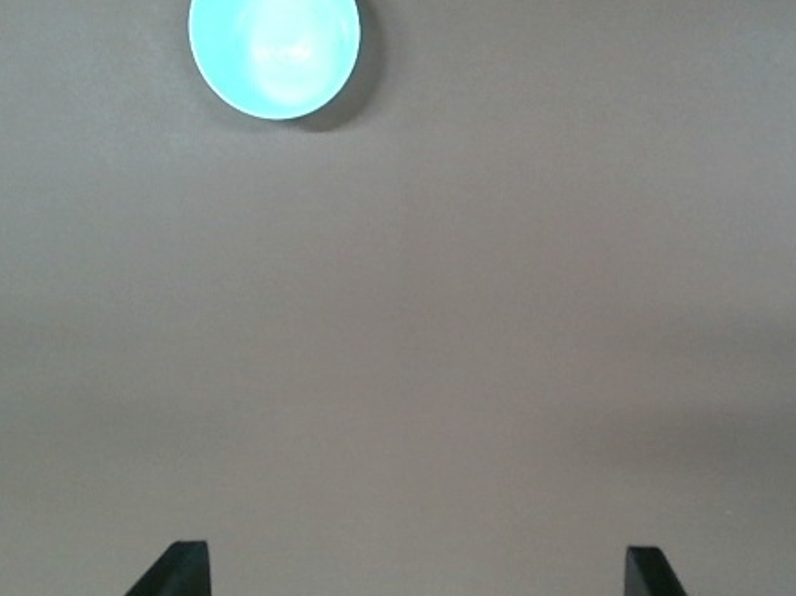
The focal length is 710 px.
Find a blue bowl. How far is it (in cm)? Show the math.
Location: (275, 26)
Opposite edges: (188, 29), (361, 29)
Apparent size = 361 - 188 = 173 px
Actual size ≈ 12.1 cm
Distance = focal length * actual size / apparent size = 710 * 12.1 / 173 = 49.7 cm
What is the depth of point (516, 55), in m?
0.526
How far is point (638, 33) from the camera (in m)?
0.520
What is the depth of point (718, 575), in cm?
58.3
